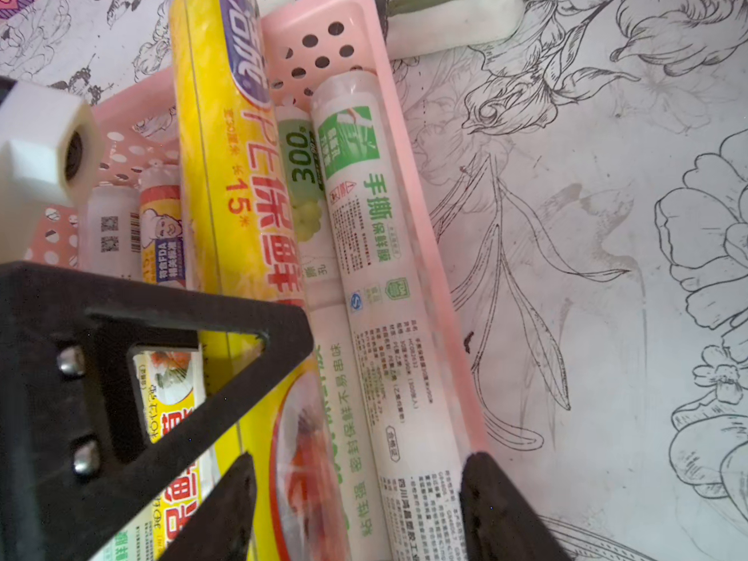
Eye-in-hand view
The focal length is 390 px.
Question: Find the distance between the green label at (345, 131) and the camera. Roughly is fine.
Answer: 8 inches

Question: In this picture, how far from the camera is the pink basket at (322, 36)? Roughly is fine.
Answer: 8 inches

